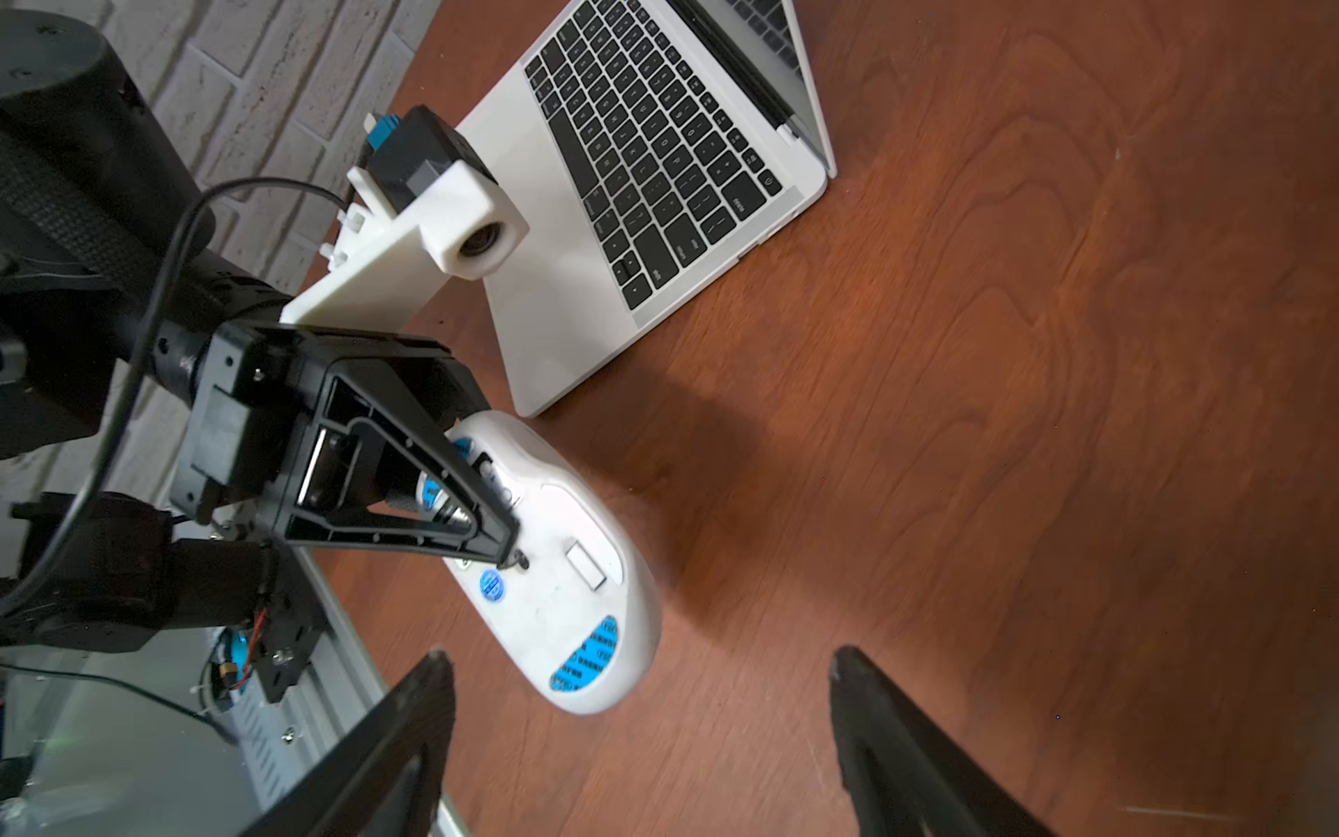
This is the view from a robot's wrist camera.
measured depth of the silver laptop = 31.1 cm
